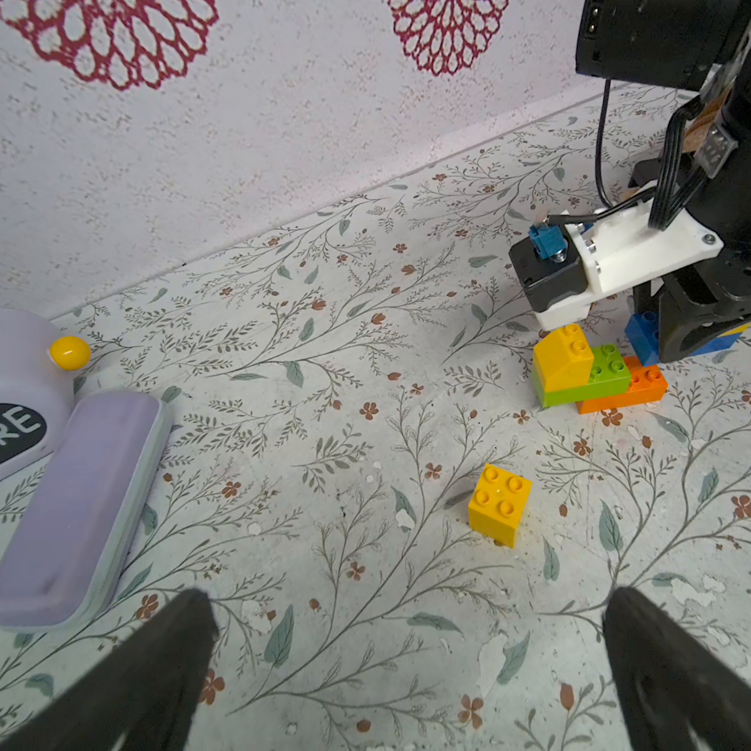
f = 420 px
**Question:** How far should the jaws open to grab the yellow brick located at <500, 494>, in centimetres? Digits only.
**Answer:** 3.2

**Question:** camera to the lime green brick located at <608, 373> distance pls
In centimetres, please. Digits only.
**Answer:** 29.5

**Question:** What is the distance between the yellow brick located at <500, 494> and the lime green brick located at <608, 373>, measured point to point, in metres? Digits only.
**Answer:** 0.112

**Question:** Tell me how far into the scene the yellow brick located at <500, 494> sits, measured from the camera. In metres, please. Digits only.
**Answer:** 0.269

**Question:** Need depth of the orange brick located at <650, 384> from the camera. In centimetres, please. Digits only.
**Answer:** 31.0

